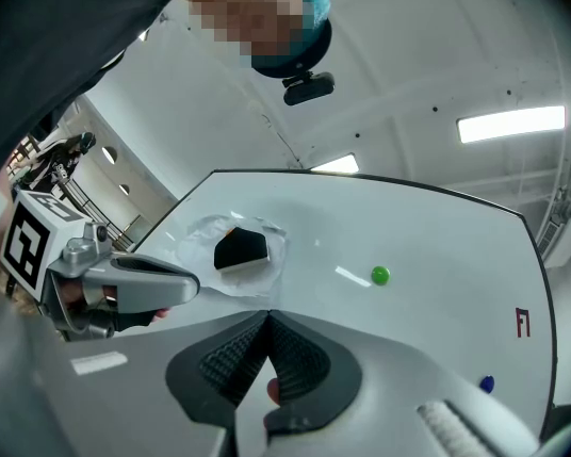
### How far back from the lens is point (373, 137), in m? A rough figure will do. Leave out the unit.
1.94

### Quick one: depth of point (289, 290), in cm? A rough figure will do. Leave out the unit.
27

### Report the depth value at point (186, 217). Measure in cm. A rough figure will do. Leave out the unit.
49

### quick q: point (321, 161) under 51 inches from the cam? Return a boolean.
False

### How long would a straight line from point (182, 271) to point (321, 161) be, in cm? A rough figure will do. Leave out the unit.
276

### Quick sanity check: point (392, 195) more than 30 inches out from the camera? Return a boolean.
False

